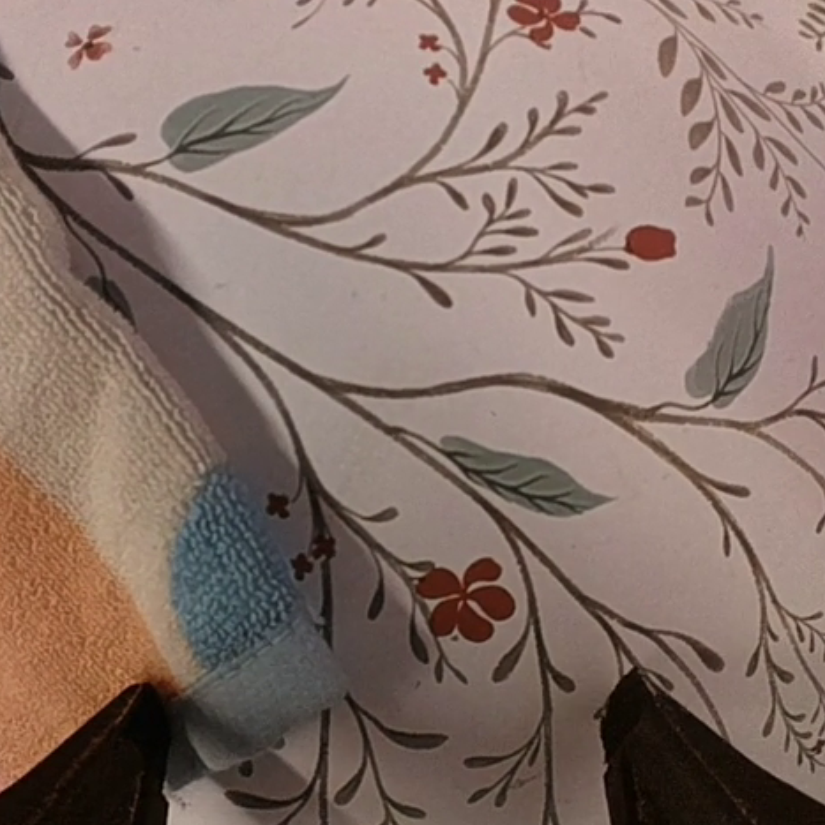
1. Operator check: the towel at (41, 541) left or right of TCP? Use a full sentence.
Relative to my fingers, the towel at (41, 541) is on my left.
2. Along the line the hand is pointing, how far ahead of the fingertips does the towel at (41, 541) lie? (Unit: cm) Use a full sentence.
Along the gripper's pointing direction, the towel at (41, 541) lies ahead of the fingertips by 0.9 cm.
